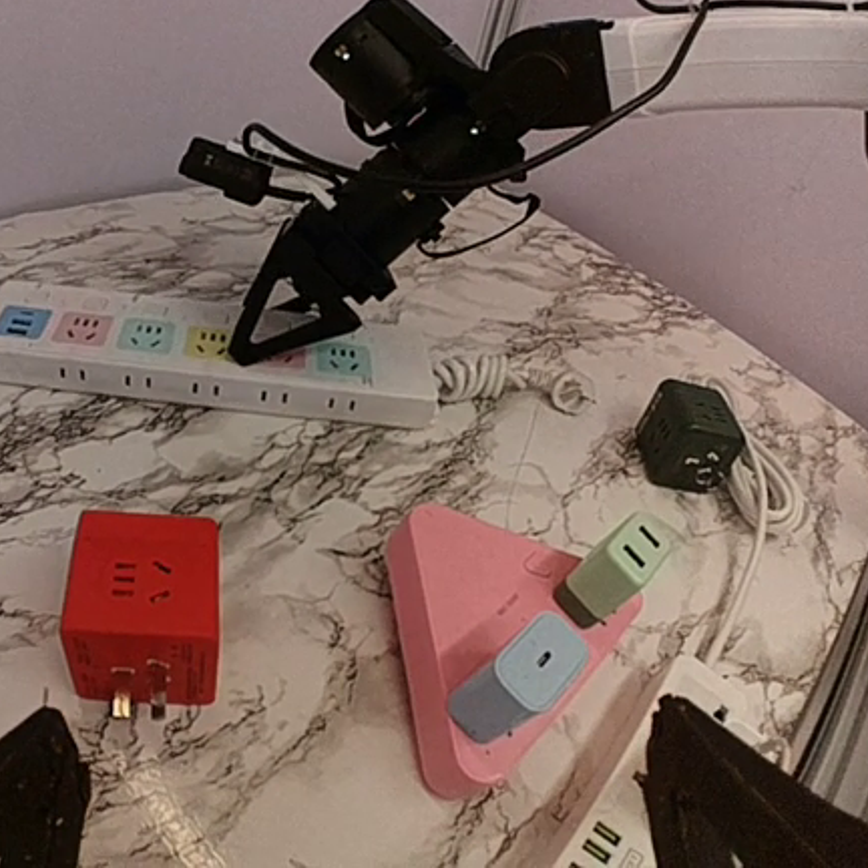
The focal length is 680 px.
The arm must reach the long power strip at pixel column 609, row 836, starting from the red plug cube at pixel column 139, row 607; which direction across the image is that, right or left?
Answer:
Right
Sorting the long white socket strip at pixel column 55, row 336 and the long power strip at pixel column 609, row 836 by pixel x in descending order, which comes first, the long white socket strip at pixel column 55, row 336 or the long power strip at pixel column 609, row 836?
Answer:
The long power strip
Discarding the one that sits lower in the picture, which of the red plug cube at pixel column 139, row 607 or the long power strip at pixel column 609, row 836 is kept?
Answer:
The red plug cube
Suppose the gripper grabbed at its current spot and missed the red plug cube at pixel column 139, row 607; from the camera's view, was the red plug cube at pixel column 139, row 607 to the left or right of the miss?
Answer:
Left
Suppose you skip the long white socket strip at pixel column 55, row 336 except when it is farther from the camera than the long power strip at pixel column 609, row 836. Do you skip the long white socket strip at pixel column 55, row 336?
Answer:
No
